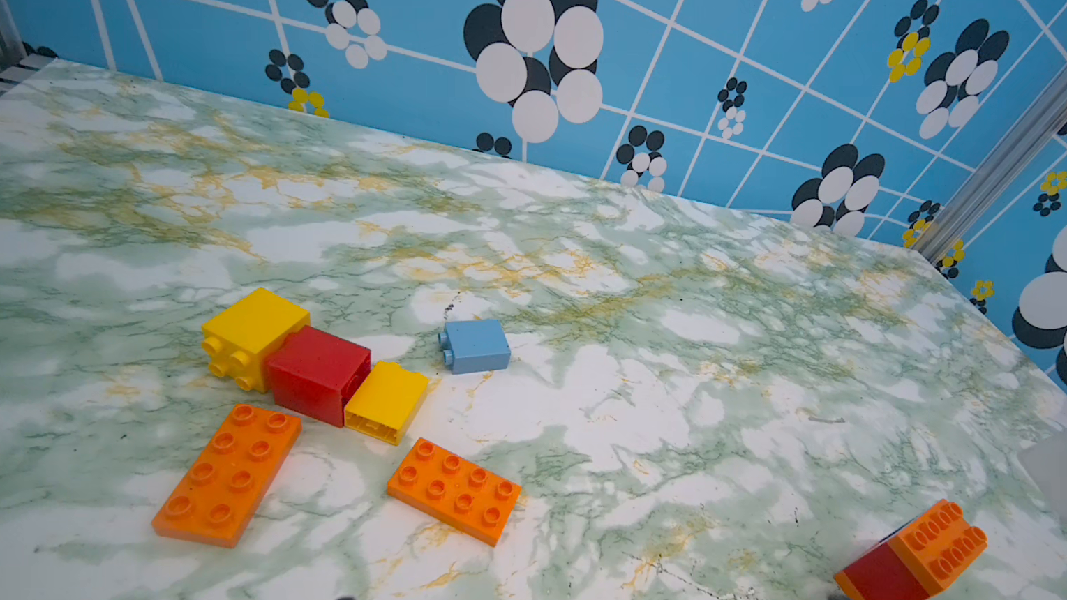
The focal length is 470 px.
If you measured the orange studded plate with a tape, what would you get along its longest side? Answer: 64 mm.
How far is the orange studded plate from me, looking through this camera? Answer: 253 mm.
